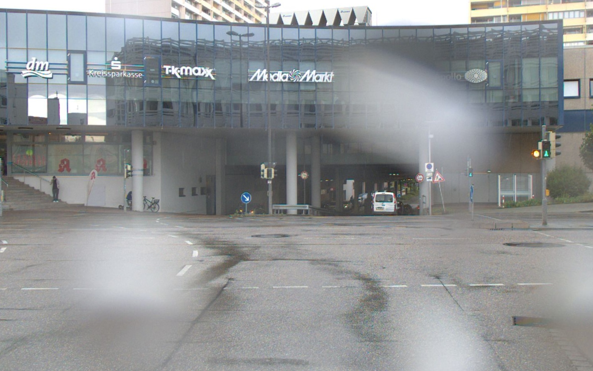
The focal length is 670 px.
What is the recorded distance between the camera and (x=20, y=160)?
4663 centimetres

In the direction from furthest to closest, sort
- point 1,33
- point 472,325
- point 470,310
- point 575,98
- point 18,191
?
point 575,98 → point 18,191 → point 1,33 → point 470,310 → point 472,325

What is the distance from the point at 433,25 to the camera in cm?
4744

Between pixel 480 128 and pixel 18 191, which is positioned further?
pixel 480 128

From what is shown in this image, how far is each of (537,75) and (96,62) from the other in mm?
30030

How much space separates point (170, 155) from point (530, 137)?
93.8ft

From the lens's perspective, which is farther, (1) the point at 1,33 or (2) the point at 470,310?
(1) the point at 1,33

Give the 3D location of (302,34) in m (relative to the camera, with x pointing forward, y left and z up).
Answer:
(47.04, -0.39, 10.14)

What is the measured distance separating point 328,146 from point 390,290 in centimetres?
4918

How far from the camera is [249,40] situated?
46.2 metres

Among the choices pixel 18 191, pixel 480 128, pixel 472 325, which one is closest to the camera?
pixel 472 325

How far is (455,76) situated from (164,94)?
66.7 ft

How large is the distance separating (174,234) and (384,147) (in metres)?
38.0

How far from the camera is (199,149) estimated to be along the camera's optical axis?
2211 inches

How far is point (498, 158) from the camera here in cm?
5443

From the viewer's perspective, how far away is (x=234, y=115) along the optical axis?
46159 millimetres

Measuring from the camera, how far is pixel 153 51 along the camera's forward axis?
43945mm

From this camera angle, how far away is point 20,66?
41712 mm

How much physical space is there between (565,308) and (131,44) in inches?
1559

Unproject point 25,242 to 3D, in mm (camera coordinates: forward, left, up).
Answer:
(18472, 7553, -1513)

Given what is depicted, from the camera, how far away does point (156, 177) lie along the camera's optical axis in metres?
49.3

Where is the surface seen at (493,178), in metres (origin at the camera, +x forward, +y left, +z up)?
(54.61, -16.04, 0.55)

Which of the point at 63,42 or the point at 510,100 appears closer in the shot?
the point at 63,42
